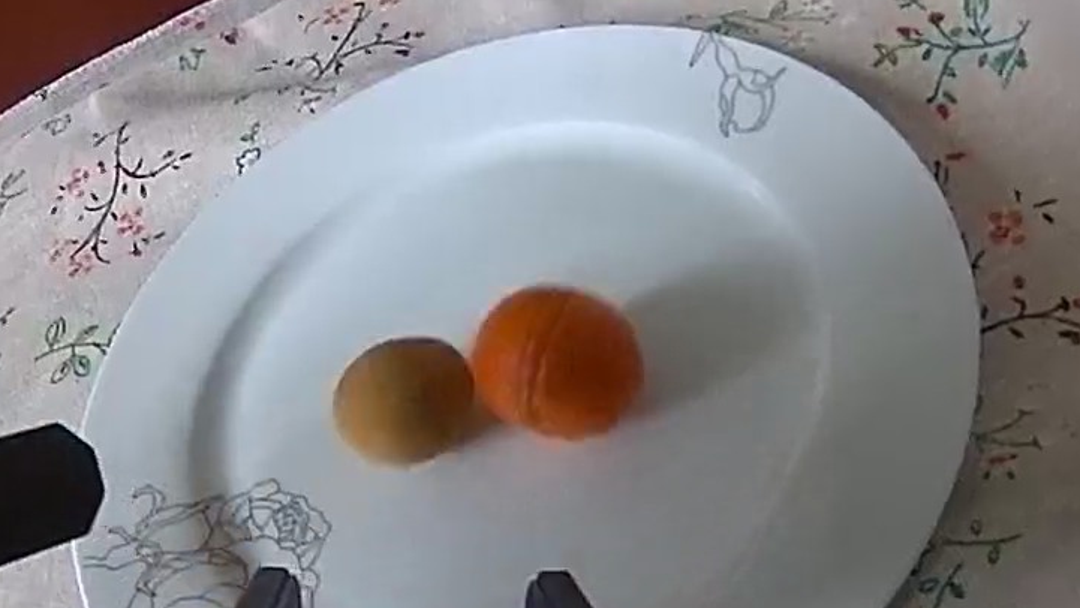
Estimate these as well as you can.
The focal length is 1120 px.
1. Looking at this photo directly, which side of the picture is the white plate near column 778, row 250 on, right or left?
Right.
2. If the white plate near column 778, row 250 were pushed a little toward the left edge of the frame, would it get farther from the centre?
No.
